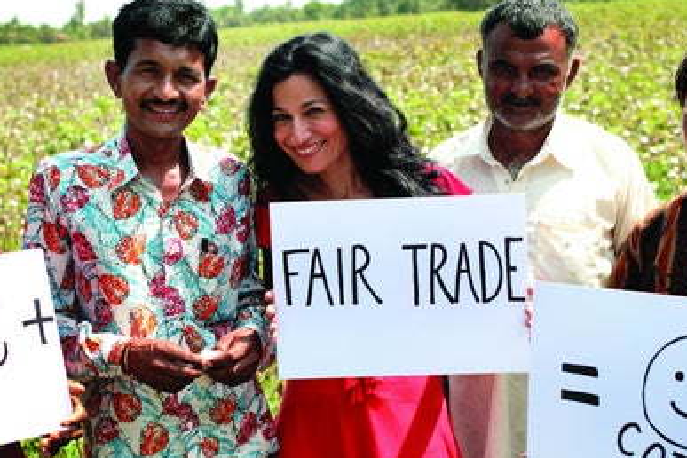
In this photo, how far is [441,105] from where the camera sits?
29.0 feet

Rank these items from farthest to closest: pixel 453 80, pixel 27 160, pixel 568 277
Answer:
pixel 453 80 > pixel 27 160 > pixel 568 277

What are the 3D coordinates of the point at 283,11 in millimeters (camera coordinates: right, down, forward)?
(-2977, -10726, 48426)

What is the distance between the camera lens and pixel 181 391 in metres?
1.97

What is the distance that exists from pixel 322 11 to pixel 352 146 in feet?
168

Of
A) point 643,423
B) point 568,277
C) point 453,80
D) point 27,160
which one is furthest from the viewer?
point 453,80

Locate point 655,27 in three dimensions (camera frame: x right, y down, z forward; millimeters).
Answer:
(6119, -3940, 19095)

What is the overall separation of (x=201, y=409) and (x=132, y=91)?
2.16 feet

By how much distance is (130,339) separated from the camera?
185cm

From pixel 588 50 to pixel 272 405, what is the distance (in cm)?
1304

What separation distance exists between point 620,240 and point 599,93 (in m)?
6.40

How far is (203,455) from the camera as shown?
1.96m

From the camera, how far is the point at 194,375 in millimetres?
1837

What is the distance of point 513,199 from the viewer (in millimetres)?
1847

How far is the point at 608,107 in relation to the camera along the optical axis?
306 inches

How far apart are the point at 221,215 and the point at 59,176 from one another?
1.08 feet

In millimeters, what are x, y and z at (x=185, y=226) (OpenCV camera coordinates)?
(-321, -5, 1975)

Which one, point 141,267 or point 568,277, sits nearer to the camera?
point 141,267

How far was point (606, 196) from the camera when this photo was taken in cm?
236

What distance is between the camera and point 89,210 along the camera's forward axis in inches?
76.0

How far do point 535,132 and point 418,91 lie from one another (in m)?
8.53

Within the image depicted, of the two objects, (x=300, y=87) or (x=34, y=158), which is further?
(x=34, y=158)

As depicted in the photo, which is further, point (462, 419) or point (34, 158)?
point (34, 158)
